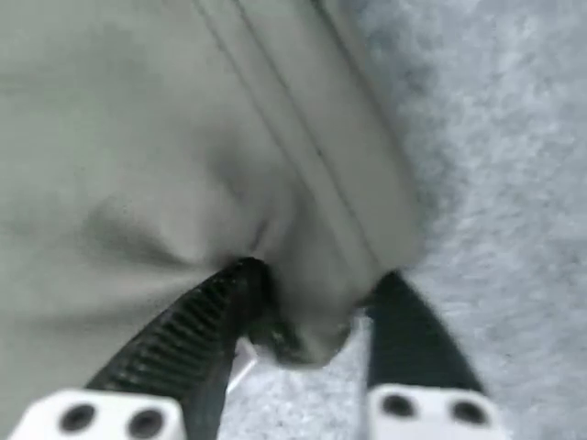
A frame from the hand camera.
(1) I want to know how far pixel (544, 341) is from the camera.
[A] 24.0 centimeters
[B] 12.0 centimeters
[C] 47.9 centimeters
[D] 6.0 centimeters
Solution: [B]
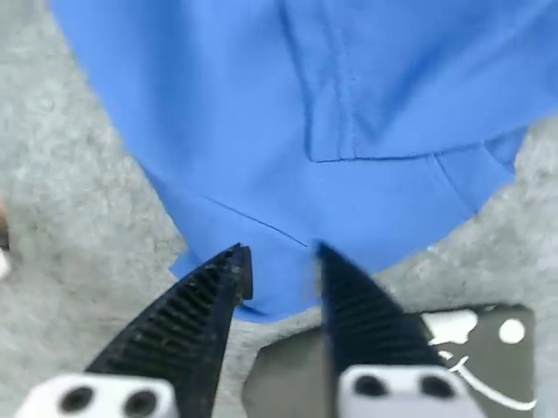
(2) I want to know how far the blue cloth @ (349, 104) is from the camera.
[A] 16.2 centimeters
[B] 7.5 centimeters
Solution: [A]
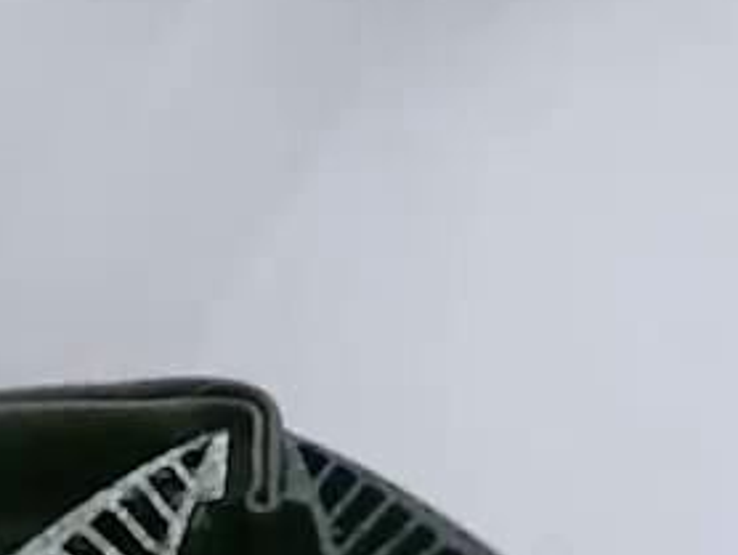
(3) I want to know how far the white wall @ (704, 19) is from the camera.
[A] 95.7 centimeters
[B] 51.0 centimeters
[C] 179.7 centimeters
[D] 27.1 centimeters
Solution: [A]
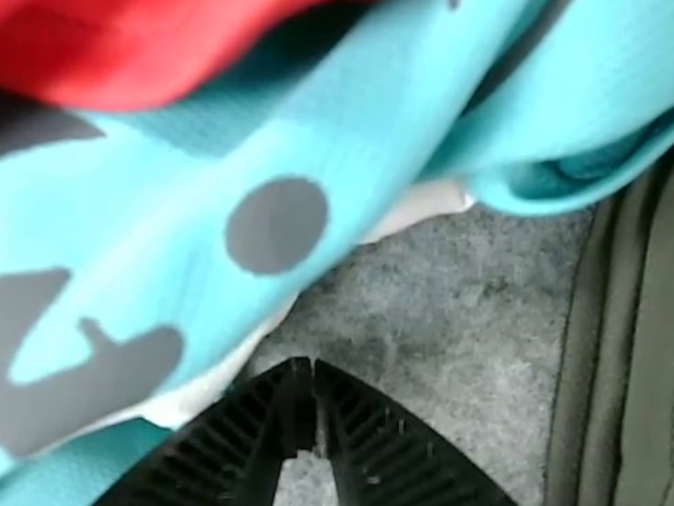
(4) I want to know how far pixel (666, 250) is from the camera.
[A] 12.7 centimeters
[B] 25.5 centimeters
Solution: [A]
